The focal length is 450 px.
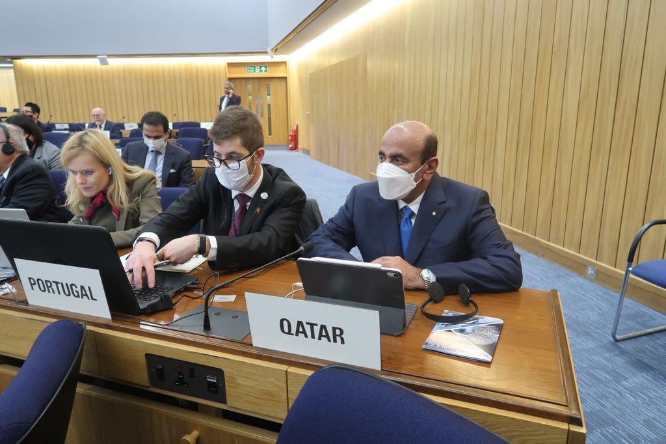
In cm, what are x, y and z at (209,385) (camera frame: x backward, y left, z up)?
(-115, 31, -41)

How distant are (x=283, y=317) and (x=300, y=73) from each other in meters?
12.8

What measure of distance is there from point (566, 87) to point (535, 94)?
13.0 inches

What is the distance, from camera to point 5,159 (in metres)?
2.66

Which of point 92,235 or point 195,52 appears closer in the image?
point 92,235

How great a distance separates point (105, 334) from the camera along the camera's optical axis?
1.25 meters

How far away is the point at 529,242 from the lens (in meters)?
4.12

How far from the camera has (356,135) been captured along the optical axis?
337 inches

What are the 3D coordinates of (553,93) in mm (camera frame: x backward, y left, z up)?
(-3674, -1783, 1037)

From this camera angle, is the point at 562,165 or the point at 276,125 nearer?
the point at 562,165

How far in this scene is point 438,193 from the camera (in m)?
1.81

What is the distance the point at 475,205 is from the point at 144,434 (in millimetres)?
1371

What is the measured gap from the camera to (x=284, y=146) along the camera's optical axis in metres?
15.2

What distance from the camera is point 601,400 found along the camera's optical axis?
206 cm

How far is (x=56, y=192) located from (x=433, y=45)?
4.30 meters

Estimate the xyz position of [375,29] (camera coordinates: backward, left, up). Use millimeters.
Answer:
(-7285, -682, 3077)

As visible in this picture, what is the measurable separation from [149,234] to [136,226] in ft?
1.96

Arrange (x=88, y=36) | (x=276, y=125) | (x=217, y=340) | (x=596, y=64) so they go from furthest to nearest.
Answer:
(x=276, y=125) → (x=88, y=36) → (x=596, y=64) → (x=217, y=340)

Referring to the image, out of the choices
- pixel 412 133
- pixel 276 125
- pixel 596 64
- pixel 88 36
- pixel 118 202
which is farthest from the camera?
pixel 276 125

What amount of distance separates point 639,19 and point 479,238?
2.31 m

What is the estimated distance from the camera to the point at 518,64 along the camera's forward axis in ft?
13.2

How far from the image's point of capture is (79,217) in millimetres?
2244

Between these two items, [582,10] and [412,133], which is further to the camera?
[582,10]
